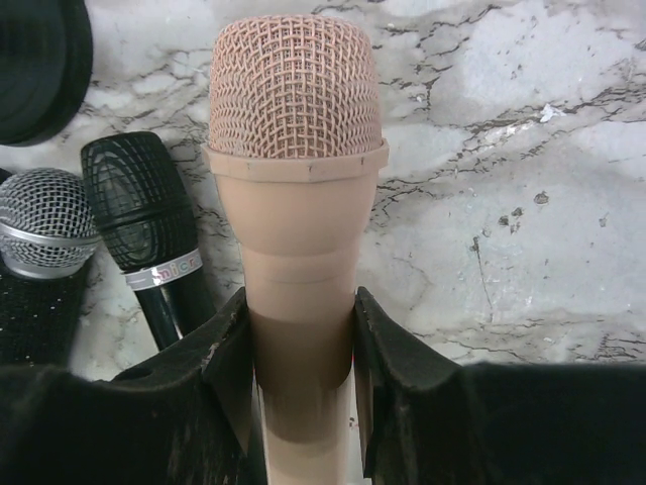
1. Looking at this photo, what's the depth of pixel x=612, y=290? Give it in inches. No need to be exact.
7 in from the camera.
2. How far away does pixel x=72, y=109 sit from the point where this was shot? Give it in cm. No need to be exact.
Pixel x=72, y=109 sits about 21 cm away.
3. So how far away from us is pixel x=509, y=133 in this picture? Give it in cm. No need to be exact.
Close to 18 cm.
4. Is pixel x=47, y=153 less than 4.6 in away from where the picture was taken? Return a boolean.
false
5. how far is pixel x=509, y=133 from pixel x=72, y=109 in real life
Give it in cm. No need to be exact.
About 23 cm.
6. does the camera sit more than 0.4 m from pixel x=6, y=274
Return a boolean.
false
